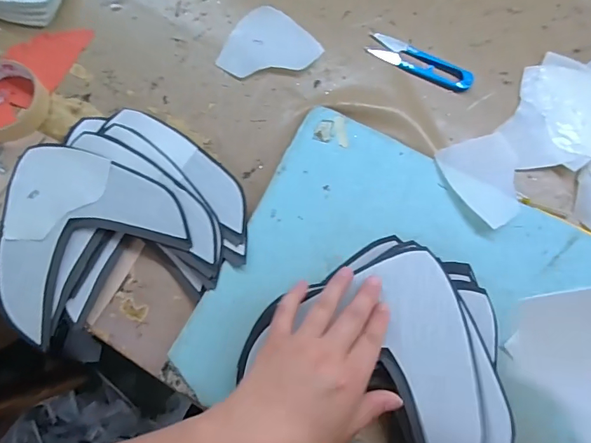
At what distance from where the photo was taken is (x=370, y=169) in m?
0.414

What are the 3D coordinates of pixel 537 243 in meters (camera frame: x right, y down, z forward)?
(0.224, 0.020, 0.398)

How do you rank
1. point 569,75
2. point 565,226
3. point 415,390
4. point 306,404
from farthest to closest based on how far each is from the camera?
point 569,75 → point 565,226 → point 415,390 → point 306,404

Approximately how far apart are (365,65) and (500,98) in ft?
0.482

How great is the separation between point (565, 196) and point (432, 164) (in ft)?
0.472

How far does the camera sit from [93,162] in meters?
0.413

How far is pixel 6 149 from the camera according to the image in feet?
1.458

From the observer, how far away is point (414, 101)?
46.0 centimetres

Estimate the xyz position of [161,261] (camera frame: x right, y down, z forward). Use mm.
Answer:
(-132, 39, 424)

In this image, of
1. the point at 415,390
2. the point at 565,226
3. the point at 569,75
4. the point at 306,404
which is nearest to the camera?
the point at 306,404

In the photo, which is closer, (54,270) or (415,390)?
(415,390)

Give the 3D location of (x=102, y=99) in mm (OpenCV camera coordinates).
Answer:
(-207, -131, 461)

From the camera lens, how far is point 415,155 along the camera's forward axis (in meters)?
0.417

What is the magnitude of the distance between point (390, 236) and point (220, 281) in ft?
0.532

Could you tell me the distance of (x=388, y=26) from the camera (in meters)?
0.474

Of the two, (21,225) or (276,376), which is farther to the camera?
(21,225)

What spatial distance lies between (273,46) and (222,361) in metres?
0.328

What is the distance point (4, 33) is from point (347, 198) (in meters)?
0.423

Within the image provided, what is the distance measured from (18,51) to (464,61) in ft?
1.585

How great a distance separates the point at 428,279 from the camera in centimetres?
35.9

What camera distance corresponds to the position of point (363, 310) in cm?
32.5

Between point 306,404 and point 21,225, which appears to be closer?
point 306,404

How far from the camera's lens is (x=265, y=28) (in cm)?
46.9
